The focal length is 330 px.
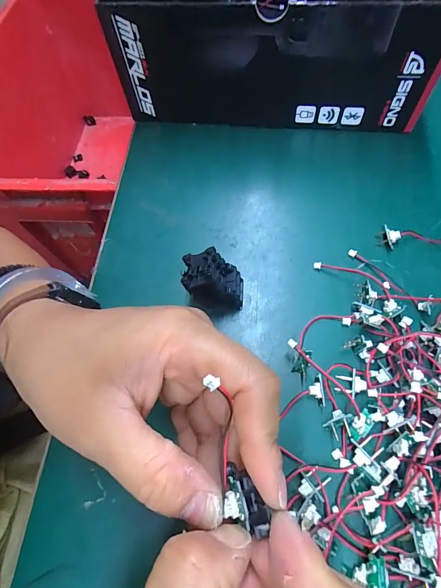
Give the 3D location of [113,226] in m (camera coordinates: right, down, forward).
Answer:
(-0.082, -0.052, 0.250)

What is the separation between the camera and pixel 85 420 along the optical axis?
0.392 ft

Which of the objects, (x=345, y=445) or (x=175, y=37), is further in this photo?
(x=175, y=37)

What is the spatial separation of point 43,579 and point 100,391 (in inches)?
4.43

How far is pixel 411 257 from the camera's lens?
0.220 m

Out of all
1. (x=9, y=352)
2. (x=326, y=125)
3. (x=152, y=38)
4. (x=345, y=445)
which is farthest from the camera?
(x=326, y=125)

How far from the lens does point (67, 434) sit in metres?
0.125

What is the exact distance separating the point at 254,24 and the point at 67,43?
2.366 ft

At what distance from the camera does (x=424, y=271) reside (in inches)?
8.50

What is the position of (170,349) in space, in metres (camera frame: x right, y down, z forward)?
(-0.018, 0.020, 0.121)

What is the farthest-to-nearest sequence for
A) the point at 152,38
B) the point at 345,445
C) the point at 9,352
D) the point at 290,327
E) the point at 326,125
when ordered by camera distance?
the point at 326,125 > the point at 152,38 > the point at 290,327 > the point at 345,445 > the point at 9,352

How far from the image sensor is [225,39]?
0.228 meters

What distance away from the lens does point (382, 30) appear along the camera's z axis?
20.5cm

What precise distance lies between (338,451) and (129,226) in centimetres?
20.0

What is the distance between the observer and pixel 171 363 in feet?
0.403

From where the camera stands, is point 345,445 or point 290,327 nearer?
point 345,445

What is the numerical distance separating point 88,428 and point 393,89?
0.954ft

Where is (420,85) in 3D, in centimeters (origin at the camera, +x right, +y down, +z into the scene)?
(14.5, -15.3, 23.5)

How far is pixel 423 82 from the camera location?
9.18 inches

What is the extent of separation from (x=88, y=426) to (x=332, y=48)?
27.0cm

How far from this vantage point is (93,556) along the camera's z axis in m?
0.165

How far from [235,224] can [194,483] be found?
0.171 m

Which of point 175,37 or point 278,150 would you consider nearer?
point 175,37
